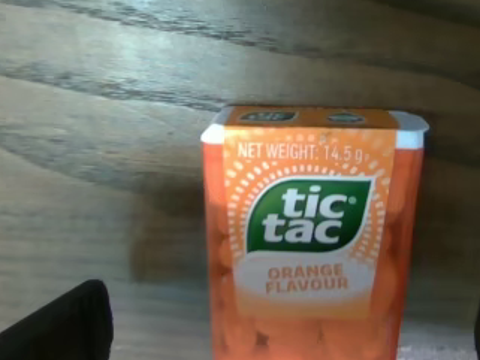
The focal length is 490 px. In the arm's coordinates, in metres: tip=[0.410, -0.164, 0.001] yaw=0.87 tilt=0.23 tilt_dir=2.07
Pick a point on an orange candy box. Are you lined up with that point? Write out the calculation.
Orange candy box: at (316, 239)
Where the gripper would land: (283, 316)
Offset right in the picture ≈ 0.007 m
Offset up in the picture ≈ 0.019 m
Picture right, in the arm's axes = (cos(yaw), sin(yaw)) = (cos(0.87), sin(0.87)) = (0.645, 0.764)
Picture up, in the arm's axes = (-sin(yaw), cos(yaw)) = (-0.764, 0.645)
Move = offset right × picture right + offset up × picture up = 0.007 × (0.645, 0.764) + 0.019 × (-0.764, 0.645) = (-0.010, 0.018) m
Target = tip + move = (0.410, -0.164) + (-0.010, 0.018) = (0.400, -0.146) m
Distance to move = √((-0.010)² + 0.018²) = 0.021 m
Lined up (within 0.02 m)? 0.021 ≥ 0.02, so no
